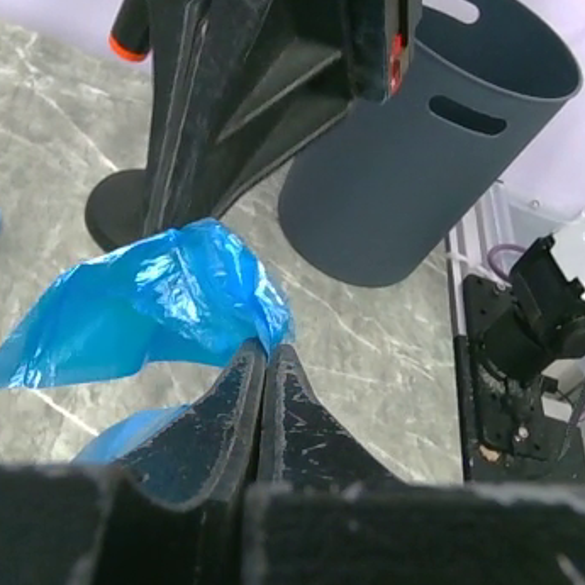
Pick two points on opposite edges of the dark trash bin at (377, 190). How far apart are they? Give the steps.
Real span: about 29.1 cm
Edge pixels: (337, 277), (516, 3)
Span in pixels = sqrt((516 - 337)^2 + (277 - 3)^2) = 327 px
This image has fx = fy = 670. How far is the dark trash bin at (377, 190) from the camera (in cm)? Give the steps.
Depth = focal length * real span / span in pixels = 670 * 29.1 / 327 = 59.6 cm
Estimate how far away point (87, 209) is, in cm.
56.8
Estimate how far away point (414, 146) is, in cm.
50.5
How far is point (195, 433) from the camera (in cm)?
9.3
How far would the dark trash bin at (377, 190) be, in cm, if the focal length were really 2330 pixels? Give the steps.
Depth = focal length * real span / span in pixels = 2330 * 29.1 / 327 = 207.3 cm
